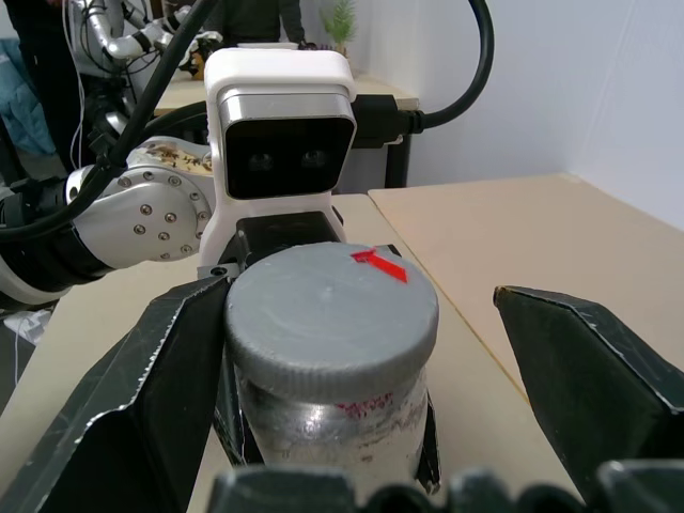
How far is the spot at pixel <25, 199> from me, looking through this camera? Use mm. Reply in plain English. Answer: In camera coordinates, the spot at pixel <25, 199> has a depth of 199 millimetres.
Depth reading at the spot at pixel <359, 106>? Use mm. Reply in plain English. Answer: Relative to the camera, the spot at pixel <359, 106> sits at a depth of 142 millimetres.
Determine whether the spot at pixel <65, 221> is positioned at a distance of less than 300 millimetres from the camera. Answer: yes
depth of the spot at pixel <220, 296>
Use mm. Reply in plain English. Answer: Looking through the camera, the spot at pixel <220, 296> is about 89 millimetres away.
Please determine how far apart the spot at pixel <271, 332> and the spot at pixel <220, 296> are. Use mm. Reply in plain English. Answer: The segment joining the spot at pixel <271, 332> and the spot at pixel <220, 296> has a length of 16 millimetres.
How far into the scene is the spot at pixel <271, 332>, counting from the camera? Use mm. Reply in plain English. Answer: From where the picture was taken, the spot at pixel <271, 332> is about 81 millimetres away.
